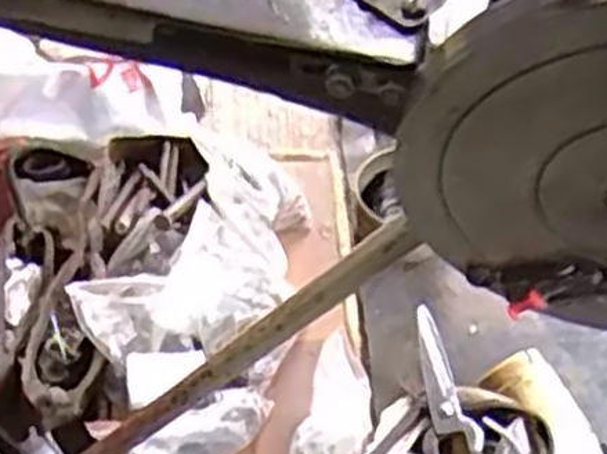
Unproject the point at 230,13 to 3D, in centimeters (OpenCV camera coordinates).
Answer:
(-2.4, -7.1, 32.9)

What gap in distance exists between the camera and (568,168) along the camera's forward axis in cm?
30.6

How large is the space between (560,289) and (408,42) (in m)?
0.103

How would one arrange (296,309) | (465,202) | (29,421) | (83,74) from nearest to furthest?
1. (465,202)
2. (296,309)
3. (29,421)
4. (83,74)

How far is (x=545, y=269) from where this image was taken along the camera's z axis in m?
0.353

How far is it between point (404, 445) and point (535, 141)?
0.378 m

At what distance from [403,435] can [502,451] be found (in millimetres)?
64

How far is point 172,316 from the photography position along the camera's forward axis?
24.52 inches

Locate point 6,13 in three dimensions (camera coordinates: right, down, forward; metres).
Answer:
(-0.104, -0.075, 0.343)

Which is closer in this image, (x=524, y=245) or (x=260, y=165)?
(x=524, y=245)

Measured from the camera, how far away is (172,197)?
2.248ft

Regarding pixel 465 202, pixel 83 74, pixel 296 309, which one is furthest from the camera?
pixel 83 74

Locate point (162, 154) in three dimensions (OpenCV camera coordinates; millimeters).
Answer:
(-99, -51, 690)

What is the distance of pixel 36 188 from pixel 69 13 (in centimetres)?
38.5

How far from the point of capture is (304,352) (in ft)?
2.202

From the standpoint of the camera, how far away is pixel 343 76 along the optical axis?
33.0 centimetres

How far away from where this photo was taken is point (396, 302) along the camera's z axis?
769mm

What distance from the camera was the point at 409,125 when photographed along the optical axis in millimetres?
308

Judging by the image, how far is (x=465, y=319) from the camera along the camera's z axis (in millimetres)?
760

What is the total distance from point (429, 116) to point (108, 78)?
46.4cm

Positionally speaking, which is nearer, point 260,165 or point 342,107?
point 342,107

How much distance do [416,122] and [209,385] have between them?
0.236 meters

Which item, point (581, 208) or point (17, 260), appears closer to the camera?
point (581, 208)
